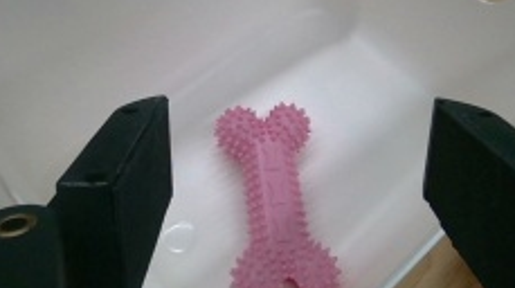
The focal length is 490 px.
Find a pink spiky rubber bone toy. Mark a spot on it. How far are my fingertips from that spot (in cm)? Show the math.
Where the fingertips would meet: pixel (293, 138), depth ≈ 11.4 cm
Pink spiky rubber bone toy: pixel (282, 257), depth ≈ 25.5 cm
Ahead = object depth - fingertip depth = 25.5 - 11.4 = 14.1 cm
Right of the fingertips ≈ 0.6 cm
Down from the fingertips ≈ 7.2 cm
Total distance = sqrt(ahead^2 + right^2 + down^2) = sqrt(14.1^2 + 0.6^2 + 7.2^2) = 15.8 cm
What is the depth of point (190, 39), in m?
0.307
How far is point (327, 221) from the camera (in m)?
0.293
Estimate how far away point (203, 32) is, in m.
0.313
